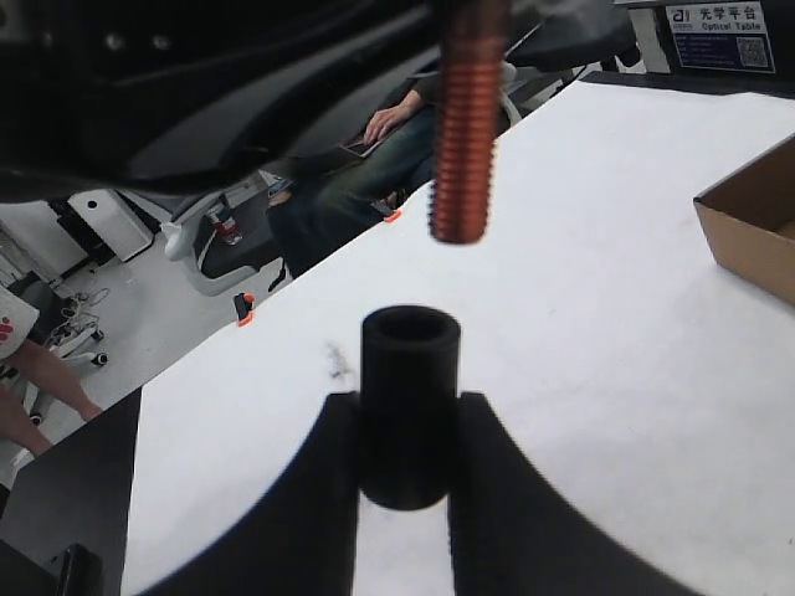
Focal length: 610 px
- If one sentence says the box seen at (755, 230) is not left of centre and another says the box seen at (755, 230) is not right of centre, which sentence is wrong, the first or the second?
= the second
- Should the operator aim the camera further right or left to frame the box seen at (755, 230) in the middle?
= right
